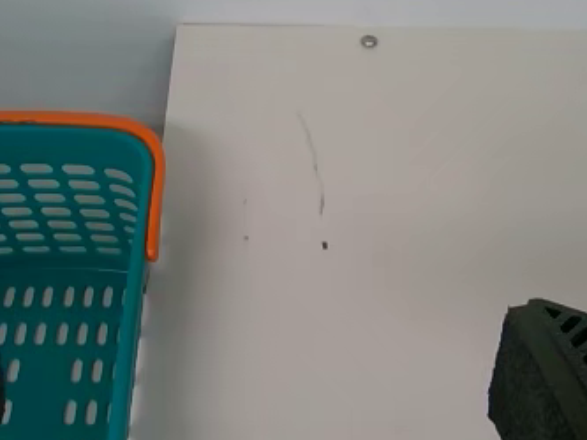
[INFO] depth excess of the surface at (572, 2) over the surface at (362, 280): 11 centimetres.
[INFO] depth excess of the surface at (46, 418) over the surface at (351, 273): 8 centimetres.
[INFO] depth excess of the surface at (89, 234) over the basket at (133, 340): 21 centimetres.
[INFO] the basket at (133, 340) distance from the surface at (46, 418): 23 centimetres.
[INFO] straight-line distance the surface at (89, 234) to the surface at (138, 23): 20 centimetres.
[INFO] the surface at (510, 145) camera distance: 56 centimetres.
